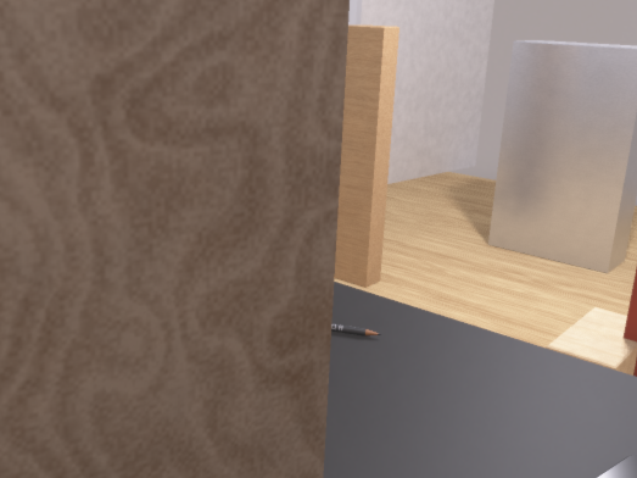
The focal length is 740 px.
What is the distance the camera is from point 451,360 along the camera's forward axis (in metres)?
0.749

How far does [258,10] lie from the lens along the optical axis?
9.43 inches

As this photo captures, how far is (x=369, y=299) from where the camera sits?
894mm

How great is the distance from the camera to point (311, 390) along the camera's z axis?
300 mm

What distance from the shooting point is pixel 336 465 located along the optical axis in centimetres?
56.8

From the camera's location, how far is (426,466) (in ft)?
1.881

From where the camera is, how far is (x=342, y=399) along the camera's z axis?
0.664m

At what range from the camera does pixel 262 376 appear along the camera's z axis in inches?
11.12

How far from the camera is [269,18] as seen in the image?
243 mm

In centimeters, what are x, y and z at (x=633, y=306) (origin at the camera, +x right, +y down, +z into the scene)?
(84.0, 18.1, 203.0)
